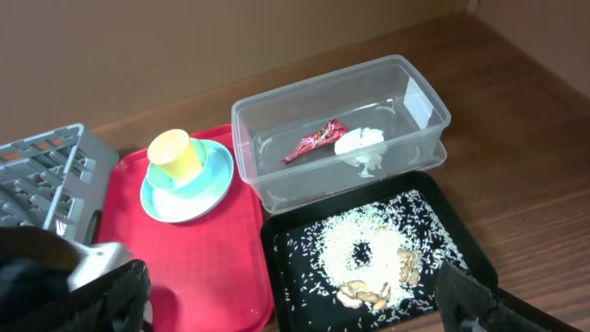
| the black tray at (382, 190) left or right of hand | Right. |
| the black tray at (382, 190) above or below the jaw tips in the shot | Above. |
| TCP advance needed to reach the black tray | 33.8 cm. |
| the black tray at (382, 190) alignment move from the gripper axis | Right 13.8 cm / down 15.8 cm. |
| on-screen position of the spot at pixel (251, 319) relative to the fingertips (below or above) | Below. |
